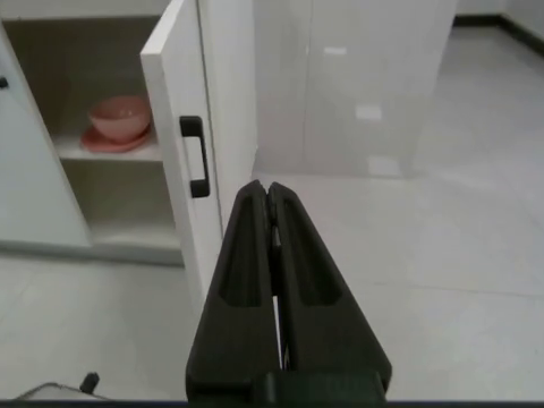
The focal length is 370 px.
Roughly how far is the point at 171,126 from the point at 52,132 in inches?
27.93

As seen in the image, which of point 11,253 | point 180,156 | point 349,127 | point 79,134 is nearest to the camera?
point 180,156

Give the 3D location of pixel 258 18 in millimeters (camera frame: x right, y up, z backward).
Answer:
(-37, 558, -1119)

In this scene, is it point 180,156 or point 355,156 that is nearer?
point 180,156

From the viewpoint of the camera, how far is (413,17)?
43.13 inches

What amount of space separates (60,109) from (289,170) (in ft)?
2.684

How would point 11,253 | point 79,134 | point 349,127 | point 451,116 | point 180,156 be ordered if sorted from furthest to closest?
1. point 451,116
2. point 349,127
3. point 11,253
4. point 79,134
5. point 180,156

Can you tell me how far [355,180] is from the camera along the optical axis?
4.359ft

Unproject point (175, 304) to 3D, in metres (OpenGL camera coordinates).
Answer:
(-0.248, -0.260, -0.947)

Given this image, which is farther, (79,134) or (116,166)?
(116,166)

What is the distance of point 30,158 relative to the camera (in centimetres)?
81.3

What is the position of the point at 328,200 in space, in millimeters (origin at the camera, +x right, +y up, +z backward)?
(189, 12, -1260)

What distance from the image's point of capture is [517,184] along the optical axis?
4.239ft

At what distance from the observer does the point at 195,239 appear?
1.407ft

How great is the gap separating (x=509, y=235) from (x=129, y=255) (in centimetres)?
109.7

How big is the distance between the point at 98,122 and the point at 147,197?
31.5 cm

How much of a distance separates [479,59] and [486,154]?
918 mm

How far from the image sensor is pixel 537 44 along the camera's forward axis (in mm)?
2072

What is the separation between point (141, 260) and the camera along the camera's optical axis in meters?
1.053

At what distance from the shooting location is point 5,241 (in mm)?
1062

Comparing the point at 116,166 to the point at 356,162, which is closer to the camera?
the point at 116,166

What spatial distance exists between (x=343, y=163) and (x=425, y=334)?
0.697 metres

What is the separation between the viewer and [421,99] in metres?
1.232
